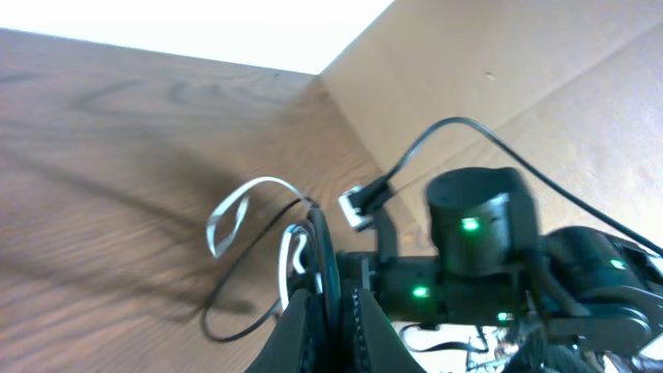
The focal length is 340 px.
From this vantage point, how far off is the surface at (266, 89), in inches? Approximately 28.9 in.
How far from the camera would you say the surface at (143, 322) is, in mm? Approximately 310 mm.
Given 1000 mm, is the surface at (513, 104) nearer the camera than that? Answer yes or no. Yes.
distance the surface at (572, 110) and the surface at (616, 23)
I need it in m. Approximately 0.185 m.
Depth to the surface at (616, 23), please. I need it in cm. Approximately 69.7 cm.
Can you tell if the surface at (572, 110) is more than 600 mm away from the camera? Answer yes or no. Yes.
